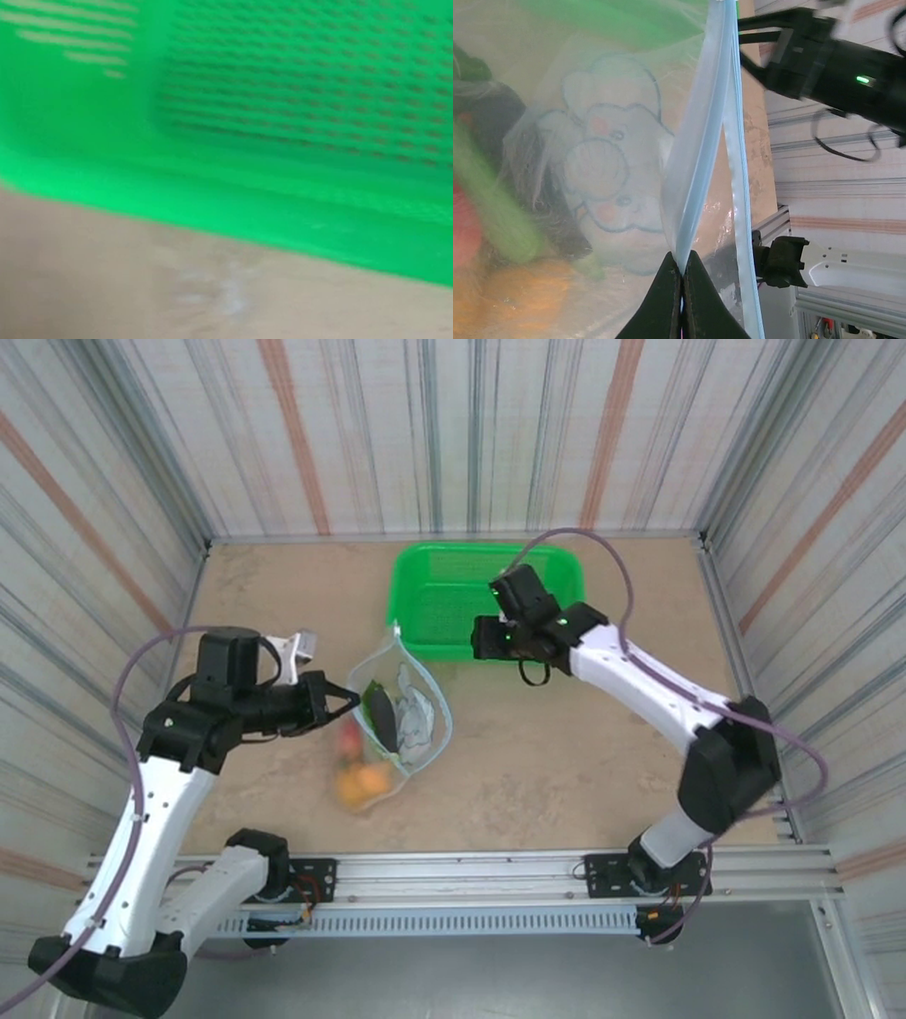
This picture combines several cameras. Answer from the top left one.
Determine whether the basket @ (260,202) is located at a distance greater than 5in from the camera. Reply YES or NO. YES
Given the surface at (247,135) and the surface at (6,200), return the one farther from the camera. the surface at (6,200)
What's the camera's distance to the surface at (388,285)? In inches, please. about 9.7in
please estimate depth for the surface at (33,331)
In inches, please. about 12.5in
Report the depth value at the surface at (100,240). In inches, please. about 12.2in
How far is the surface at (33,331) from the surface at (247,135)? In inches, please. about 6.4in
